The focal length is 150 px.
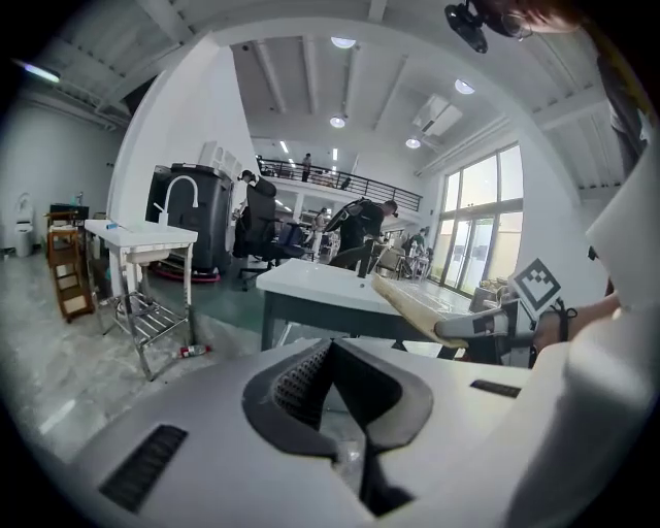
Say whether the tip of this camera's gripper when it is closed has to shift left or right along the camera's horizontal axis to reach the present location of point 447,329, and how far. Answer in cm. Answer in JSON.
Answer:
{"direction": "right", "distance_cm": 15.6}

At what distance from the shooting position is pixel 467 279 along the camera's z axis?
3.532m

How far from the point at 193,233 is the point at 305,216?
5.990 m

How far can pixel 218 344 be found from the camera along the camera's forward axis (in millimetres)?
846

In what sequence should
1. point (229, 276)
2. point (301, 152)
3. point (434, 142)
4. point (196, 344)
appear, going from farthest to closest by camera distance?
point (301, 152)
point (434, 142)
point (229, 276)
point (196, 344)

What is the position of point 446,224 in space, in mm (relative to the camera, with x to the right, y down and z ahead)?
(4185, -1406, 4717)

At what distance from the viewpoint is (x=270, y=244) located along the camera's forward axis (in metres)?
1.338

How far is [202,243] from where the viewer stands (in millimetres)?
1114

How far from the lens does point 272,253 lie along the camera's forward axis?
1.329m

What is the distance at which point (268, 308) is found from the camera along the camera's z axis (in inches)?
15.40

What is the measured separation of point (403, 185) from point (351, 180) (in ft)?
7.395

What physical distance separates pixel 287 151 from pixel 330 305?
300.69 inches

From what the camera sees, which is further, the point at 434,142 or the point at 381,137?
the point at 381,137

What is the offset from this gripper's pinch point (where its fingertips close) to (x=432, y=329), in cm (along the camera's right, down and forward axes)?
(15.2, 4.8, 9.4)

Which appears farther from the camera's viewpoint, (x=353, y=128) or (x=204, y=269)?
(x=353, y=128)

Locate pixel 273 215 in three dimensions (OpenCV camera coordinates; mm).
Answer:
(-647, -578, 1754)

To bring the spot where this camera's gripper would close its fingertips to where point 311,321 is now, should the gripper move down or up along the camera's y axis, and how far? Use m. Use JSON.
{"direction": "down", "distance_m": 0.100}

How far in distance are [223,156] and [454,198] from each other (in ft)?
21.826

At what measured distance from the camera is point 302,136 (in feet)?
17.715

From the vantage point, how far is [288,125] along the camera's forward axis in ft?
16.789

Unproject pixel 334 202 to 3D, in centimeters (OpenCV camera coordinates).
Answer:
(26.0, -254.9, 625.8)

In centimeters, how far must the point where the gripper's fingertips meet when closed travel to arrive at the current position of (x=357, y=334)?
33.7

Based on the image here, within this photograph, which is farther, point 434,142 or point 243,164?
point 434,142

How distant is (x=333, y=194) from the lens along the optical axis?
231.74 inches

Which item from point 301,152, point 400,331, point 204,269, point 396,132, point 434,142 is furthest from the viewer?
point 301,152

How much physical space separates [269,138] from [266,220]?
6.821m

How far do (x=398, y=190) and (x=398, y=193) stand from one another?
0.419 ft
